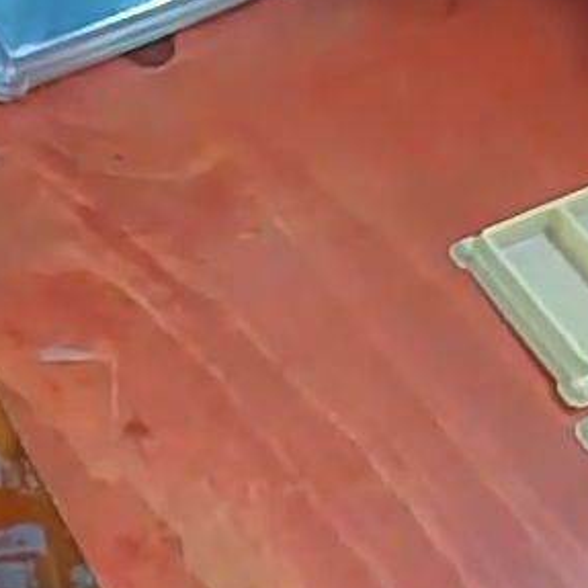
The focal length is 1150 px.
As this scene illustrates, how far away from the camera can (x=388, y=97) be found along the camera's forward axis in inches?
18.30

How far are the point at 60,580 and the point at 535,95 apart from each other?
1.068 ft

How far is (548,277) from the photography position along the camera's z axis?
427 millimetres

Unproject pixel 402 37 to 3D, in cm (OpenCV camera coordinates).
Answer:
(4.6, -10.7, 48.4)

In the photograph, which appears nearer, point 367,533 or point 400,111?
point 367,533

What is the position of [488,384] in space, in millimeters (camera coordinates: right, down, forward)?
(68, 31, 395)

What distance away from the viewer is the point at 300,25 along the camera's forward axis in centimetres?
49.9

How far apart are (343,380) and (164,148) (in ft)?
0.402

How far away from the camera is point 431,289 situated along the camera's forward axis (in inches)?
16.57

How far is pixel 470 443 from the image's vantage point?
379mm

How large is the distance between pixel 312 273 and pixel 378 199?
0.136 ft

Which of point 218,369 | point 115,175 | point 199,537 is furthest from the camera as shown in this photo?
point 115,175

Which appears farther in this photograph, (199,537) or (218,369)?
(218,369)

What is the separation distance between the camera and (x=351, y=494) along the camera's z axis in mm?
367

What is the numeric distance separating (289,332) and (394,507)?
3.01 inches

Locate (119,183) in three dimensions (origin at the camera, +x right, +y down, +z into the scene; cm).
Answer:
(-6.5, -4.1, 43.9)

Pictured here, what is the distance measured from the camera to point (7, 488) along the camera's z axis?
20.22 inches

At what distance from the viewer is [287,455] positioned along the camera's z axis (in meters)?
0.377

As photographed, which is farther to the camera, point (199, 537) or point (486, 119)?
point (486, 119)

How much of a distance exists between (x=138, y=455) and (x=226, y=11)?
21.3cm

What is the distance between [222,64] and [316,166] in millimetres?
71

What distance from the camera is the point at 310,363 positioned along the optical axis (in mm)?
397

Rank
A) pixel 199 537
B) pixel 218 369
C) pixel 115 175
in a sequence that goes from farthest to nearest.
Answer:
pixel 115 175 → pixel 218 369 → pixel 199 537
